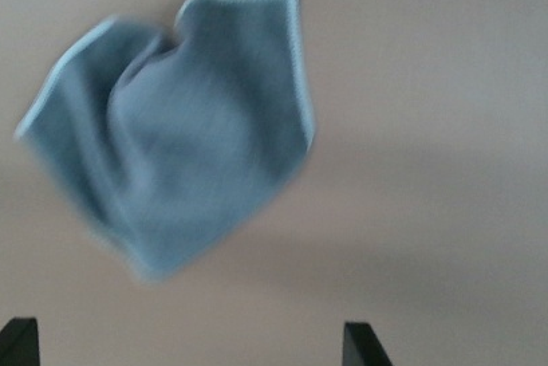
The span of the towel from edge to edge is 21.1 centimeters.
The distance from the camera to the towel comes out to 35.6 centimeters.
